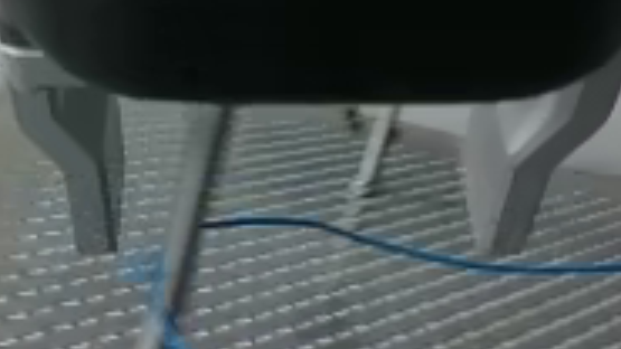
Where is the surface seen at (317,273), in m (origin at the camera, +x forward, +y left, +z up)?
(0.545, -0.003, -0.053)

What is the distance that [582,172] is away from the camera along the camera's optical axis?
82.1 centimetres

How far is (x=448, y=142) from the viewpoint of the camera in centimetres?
79.9

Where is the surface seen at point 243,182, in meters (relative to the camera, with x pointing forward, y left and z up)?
(0.623, 0.041, -0.005)

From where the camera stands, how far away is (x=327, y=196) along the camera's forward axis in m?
0.64

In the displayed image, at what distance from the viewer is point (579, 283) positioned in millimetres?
627

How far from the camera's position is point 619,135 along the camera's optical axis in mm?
1312

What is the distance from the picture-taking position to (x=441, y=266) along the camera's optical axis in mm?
597

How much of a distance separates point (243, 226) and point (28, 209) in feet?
0.39

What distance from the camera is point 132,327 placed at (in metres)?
0.45

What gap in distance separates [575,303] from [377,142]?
0.15 metres

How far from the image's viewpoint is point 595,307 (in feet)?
1.98

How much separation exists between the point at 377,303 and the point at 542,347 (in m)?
0.09

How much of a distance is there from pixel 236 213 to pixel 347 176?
0.391 feet

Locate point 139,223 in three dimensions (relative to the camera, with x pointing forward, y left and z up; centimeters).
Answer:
(54.0, 9.2, -2.6)

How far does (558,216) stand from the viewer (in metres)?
0.72
